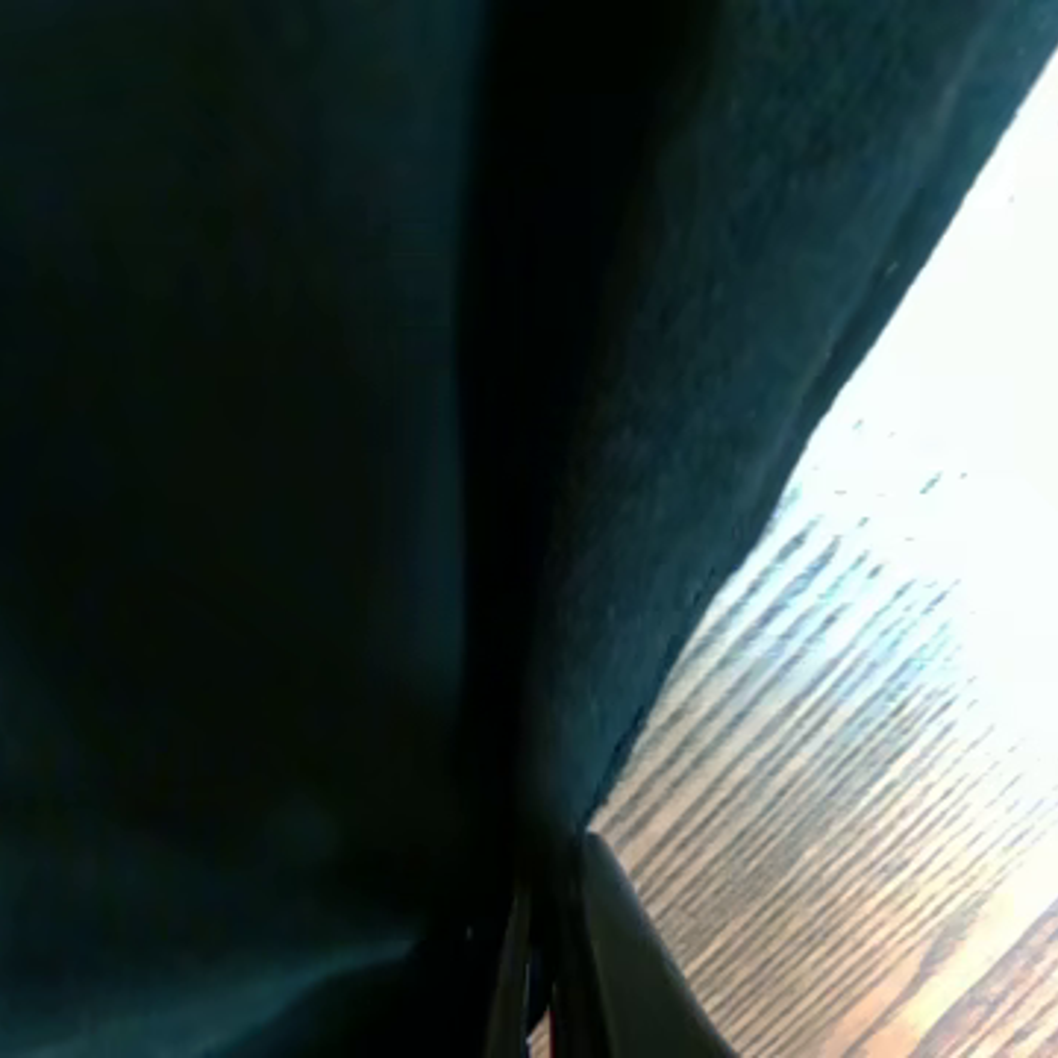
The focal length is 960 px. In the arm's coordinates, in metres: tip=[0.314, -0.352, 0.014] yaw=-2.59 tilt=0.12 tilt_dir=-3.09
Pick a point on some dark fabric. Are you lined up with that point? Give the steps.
Dark fabric: at (233, 354)
Going straight down, the gripper lands at: (528, 798)
Offset right in the image ≈ -0.025 m
Offset up in the image ≈ 0.048 m
Image right, in the arm's axes = (cos(yaw), sin(yaw)) = (cos(-2.59), sin(-2.59)) = (-0.852, -0.524)
Image up, in the arm's axes = (-sin(yaw), cos(yaw)) = (0.524, -0.852)
Move = offset right * image right + offset up * image up = -0.025 * (-0.852, -0.524) + 0.048 * (0.524, -0.852) = (0.046, -0.028) m
New position = tip + move = (0.314, -0.352) + (0.046, -0.028) = (0.360, -0.380) m
Distance to move = sqrt(0.046^2 + (-0.028)^2) = 0.054 m
Lined up (within 0.02 m)? 0.054 >= 0.02, so no
